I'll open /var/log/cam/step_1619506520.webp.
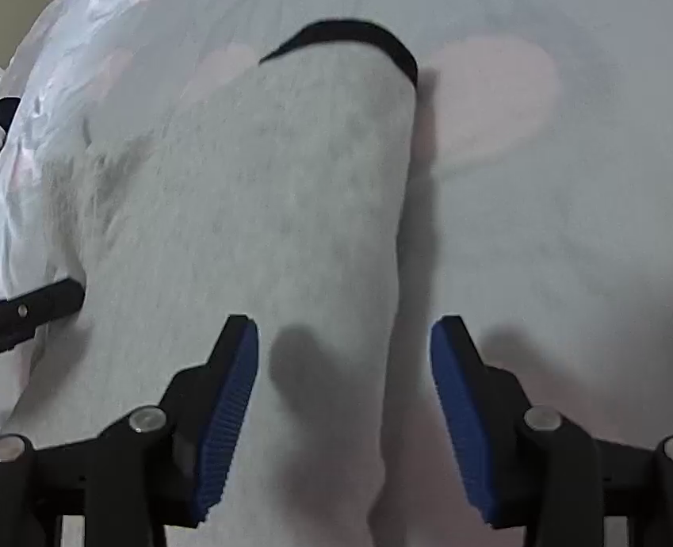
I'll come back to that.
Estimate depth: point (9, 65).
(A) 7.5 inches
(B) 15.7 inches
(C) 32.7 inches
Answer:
(C)
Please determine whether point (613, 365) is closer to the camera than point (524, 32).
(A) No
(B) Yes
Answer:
(B)
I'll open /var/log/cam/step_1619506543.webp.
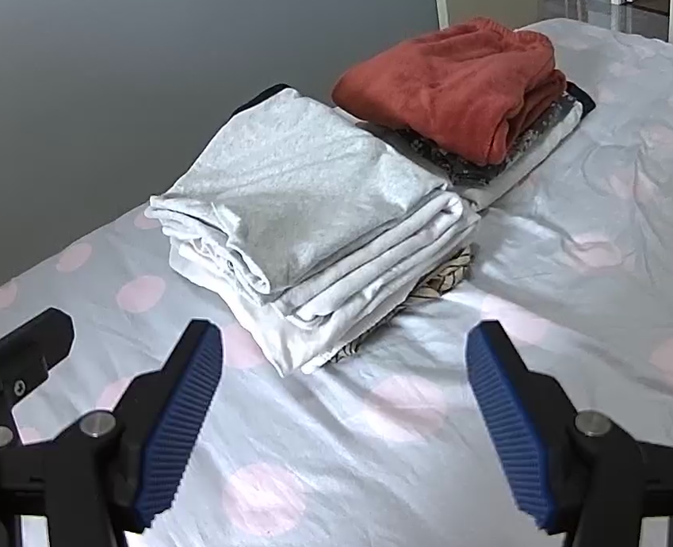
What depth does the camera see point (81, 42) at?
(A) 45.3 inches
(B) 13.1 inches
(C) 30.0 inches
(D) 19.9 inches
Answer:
(A)
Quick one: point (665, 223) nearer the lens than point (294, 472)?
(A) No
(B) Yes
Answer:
(A)
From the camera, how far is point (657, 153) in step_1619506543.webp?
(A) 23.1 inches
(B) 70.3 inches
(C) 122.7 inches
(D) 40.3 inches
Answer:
(A)
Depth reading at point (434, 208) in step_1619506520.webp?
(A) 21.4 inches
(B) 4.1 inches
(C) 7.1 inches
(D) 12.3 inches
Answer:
(C)
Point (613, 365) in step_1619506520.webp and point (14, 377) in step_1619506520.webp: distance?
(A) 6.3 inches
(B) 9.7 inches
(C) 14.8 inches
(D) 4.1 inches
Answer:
(C)
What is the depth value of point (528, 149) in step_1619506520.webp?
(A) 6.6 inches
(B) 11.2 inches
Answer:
(A)
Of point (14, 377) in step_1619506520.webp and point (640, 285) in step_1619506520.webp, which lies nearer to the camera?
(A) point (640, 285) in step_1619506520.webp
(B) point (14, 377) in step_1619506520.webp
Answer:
(A)
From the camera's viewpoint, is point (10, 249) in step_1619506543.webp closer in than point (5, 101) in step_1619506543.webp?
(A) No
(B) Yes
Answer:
(A)
